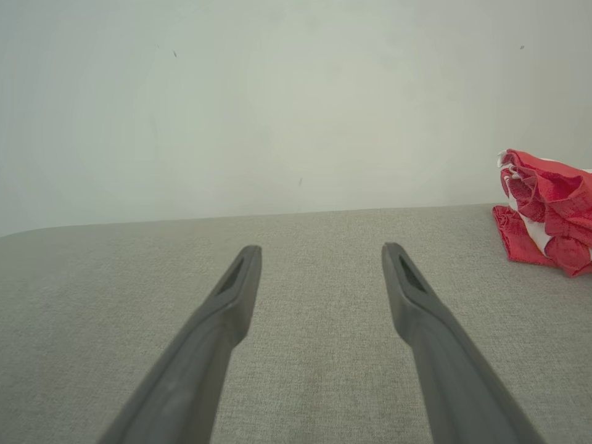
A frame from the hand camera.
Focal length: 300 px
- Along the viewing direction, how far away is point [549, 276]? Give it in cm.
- ~24.7 cm
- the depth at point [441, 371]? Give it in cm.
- ~6.2 cm
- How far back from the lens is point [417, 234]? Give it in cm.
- ~34.8 cm
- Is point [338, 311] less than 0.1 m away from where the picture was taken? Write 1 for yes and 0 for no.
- 0
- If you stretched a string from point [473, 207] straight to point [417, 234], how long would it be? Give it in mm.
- ~131 mm
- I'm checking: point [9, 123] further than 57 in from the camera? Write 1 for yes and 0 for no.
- 0
